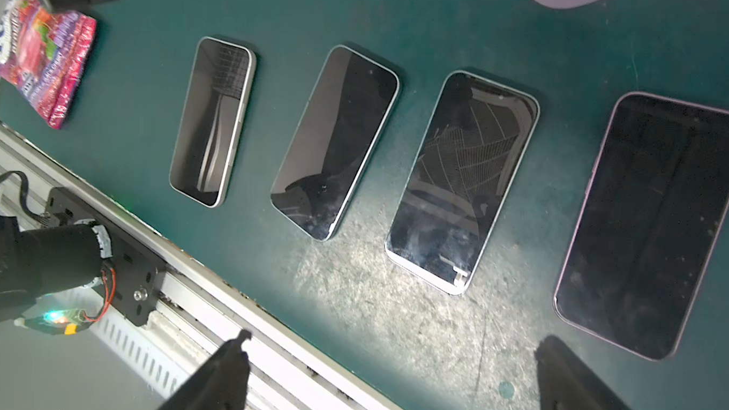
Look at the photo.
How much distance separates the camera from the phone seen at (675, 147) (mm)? The depth of the phone seen at (675, 147) is 221 millimetres.
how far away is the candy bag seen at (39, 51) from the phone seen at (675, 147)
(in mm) A string stretched from the phone seen at (675, 147) to the candy bag seen at (39, 51) would measure 624 millimetres.
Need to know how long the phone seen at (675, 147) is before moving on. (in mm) At full length, the phone seen at (675, 147) measures close to 148 millimetres.
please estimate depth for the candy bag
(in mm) The candy bag appears at a camera distance of 418 millimetres.
